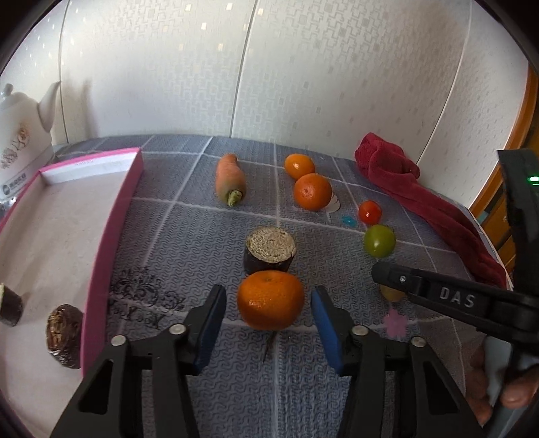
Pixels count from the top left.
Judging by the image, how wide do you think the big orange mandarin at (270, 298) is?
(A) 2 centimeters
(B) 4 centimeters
B
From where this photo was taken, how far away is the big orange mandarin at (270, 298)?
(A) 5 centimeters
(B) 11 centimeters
B
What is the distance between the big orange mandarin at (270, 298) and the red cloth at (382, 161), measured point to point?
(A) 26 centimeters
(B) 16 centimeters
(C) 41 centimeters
A
